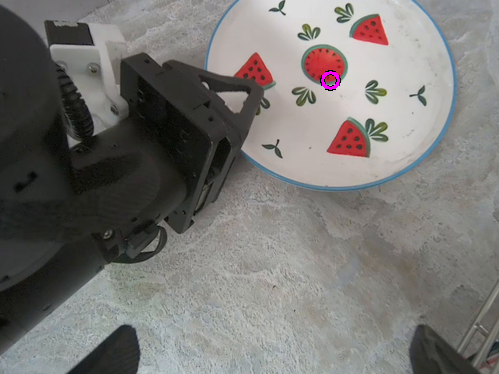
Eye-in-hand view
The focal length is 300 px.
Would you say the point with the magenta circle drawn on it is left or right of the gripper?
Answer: right
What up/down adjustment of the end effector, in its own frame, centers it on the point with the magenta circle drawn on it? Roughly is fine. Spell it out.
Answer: four centimetres up
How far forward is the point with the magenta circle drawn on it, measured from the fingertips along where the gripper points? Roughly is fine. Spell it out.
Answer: twenty-one centimetres
